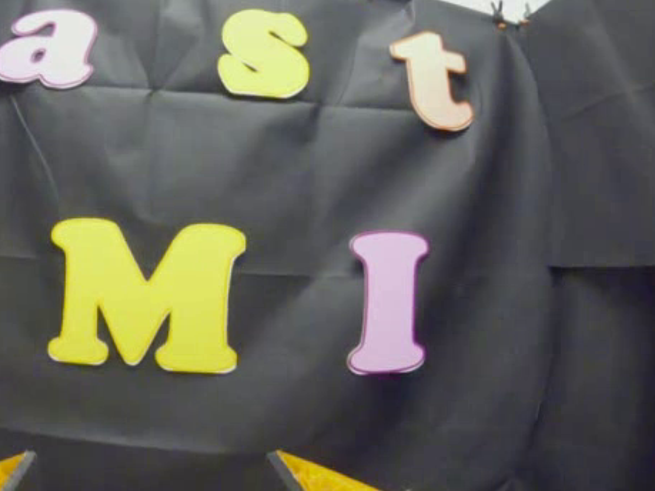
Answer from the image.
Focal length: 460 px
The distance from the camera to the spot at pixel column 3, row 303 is 70.1 cm.
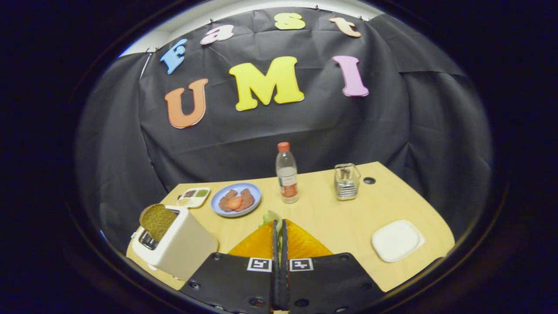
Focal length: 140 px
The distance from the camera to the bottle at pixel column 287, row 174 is 43.2 cm.
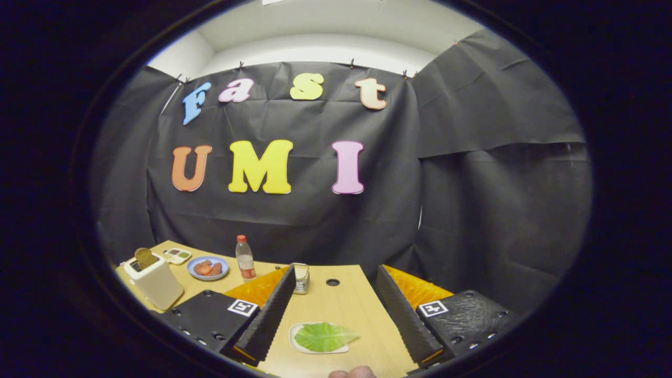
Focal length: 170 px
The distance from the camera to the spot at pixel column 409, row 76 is 86.3 cm.
